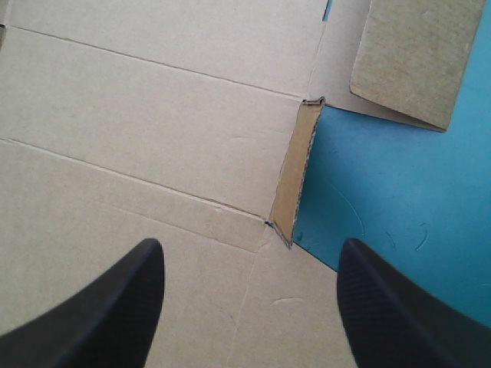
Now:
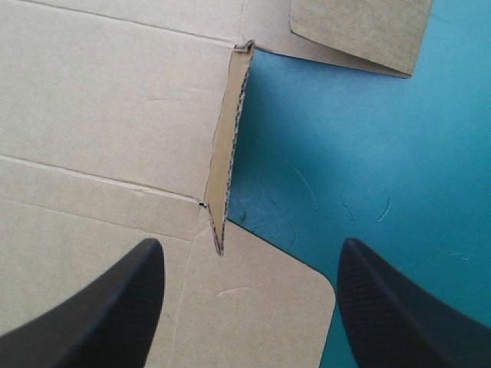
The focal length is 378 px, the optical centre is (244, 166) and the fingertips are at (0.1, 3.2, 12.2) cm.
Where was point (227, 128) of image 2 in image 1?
[297, 158]
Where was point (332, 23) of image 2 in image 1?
[381, 87]
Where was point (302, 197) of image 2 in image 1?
[351, 224]
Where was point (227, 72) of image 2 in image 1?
[295, 119]
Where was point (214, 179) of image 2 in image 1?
[281, 198]
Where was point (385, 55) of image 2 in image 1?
[423, 112]
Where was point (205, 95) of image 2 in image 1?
[277, 136]
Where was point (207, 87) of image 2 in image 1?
[279, 129]
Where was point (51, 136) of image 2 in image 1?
[155, 160]
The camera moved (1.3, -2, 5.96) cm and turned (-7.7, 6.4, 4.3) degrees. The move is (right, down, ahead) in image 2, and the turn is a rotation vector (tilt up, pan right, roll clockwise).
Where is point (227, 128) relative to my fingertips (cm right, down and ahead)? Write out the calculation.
Same point in image 1: (297, 158)
Lens distortion: small
With the camera's turn undone = (297, 158) rotated by (7.7, -6.4, -4.3) degrees = (252, 105)
Shift in x = 252 − 227 = 25 px
Pixels from centre = 252 − 244 = 8 px
Depth = (focal length × move right − pixels from centre × move ahead) ÷ shift = (378 × 1.3 − 8 × 5.96) ÷ 25 = (491.4 − 47.68) ÷ 25 = 443.72 ÷ 25 = 17.7 cm
Right of the camera = (x − centre x) × depth ÷ focal length = (227 − 244) × 17.7 ÷ 378 = -0.8 cm
Down from the camera = (y − centre y) × depth ÷ focal length = (128 − 166) × 17.7 ÷ 378 = -1.8 cm
Offset = (right, down, depth) − fingertips = (-0.8, -1.8, 17.7) − (0.1, 3.2, 12.2) = (-0.9, -5.0, 5.5) cm
Is that point where the fingertips would close? no
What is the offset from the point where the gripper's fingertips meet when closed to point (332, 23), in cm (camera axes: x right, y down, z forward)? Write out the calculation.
Same point in image 1: (381, 87)
Lens distortion: small
With the camera's turn undone = (381, 87) rotated by (7.7, -6.4, -4.3) degrees = (331, 27)
Shift in y = 27 − 23 = 4 px, too small to triangulate
Depth by eye ≈ 16.9 cm
Right of the camera = (x − centre x) × depth ÷ focal length = (332 − 244) × 16.9 ÷ 378 = 3.9 cm
Down from the camera = (y − centre y) × depth ÷ focal length = (23 − 166) × 16.9 ÷ 378 = -6.4 cm
Offset = (right, down, depth) − fingertips = (3.9, -6.4, 16.9) − (0.1, 3.2, 12.2) = (3.8, -9.6, 4.7) cm
Is that point where the fingertips would close? no
